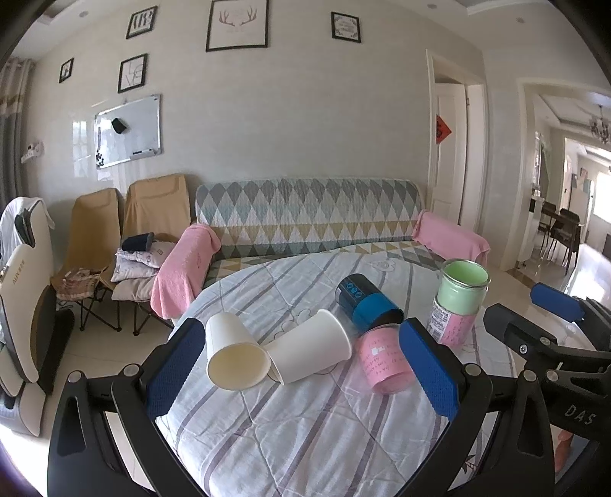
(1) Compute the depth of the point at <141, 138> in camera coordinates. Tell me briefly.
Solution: The point at <141, 138> is at a depth of 1.20 metres.
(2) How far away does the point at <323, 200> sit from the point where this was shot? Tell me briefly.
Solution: The estimated depth of the point at <323, 200> from the camera is 1.44 metres.
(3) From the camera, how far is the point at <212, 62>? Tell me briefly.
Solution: The range from the camera to the point at <212, 62> is 1.11 metres.
